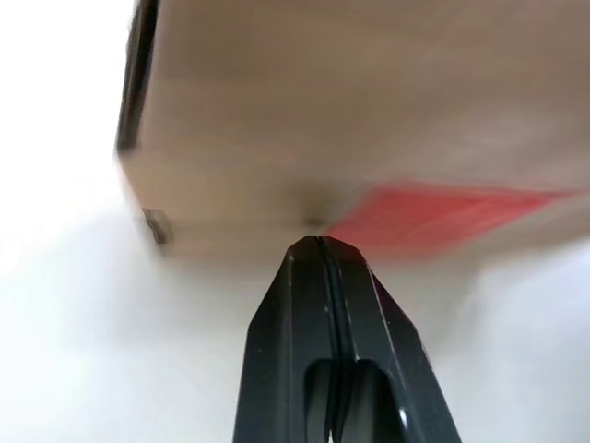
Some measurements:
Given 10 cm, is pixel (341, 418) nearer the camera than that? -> Yes.
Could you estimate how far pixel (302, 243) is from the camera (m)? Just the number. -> 0.080
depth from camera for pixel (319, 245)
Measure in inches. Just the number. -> 3.2
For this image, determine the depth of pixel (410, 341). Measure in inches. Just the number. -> 2.4
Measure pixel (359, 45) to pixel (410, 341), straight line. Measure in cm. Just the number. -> 4.9
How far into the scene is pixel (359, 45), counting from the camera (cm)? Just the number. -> 5.6
